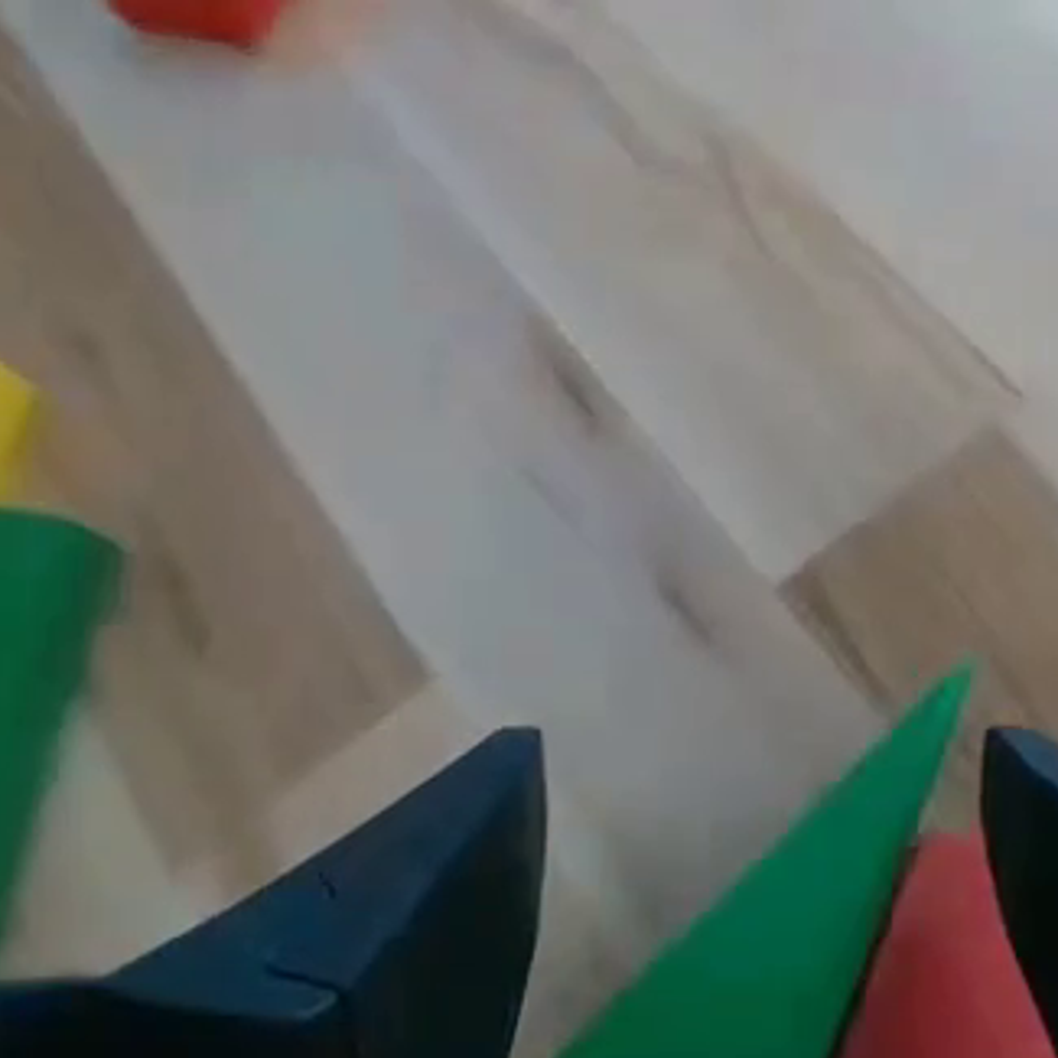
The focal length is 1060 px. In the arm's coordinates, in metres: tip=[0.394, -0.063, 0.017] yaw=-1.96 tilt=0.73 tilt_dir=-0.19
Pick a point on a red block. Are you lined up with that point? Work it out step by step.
Red block: pixel (952, 1010)
Spot straight below the gripper: (797, 805)
Error right in the picture ~ 0.017 m
Error up in the picture ~ -0.025 m
Picture right, in the arm's axes = (cos(yaw), sin(yaw)) = (cos(-1.96), sin(-1.96)) = (-0.379, -0.925)
Picture up, in the arm's axes = (-sin(yaw), cos(yaw)) = (0.925, -0.379)
Move = error right * picture right + error up * picture up = 0.017 * (-0.379, -0.925) + (-0.025) * (0.925, -0.379) = (-0.030, -0.006) m
Goal = tip + move = (0.394, -0.063) + (-0.030, -0.006) = (0.364, -0.069) m
Distance to move = sqrt((-0.030)**2 + (-0.006)**2) = 0.031 m
Lined up (within 0.02 m)? 0.031 >= 0.02, so no
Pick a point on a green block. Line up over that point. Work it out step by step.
Green block: pixel (740, 961)
Spot straight below the gripper: (797, 805)
Error right in the picture ~ -0.004 m
Error up in the picture ~ -0.019 m
Picture right, in the arm's axes = (cos(yaw), sin(yaw)) = (cos(-1.96), sin(-1.96)) = (-0.379, -0.925)
Picture up, in the arm's axes = (-sin(yaw), cos(yaw)) = (0.925, -0.379)
Move = error right * picture right + error up * picture up = -0.004 * (-0.379, -0.925) + (-0.019) * (0.925, -0.379) = (-0.016, 0.011) m
Goal = tip + move = (0.394, -0.063) + (-0.016, 0.011) = (0.378, -0.052) m
Distance to move = sqrt((-0.016)**2 + 0.011**2) = 0.019 m
Lined up already (within 0.02 m)? 0.019 < 0.02, so yes
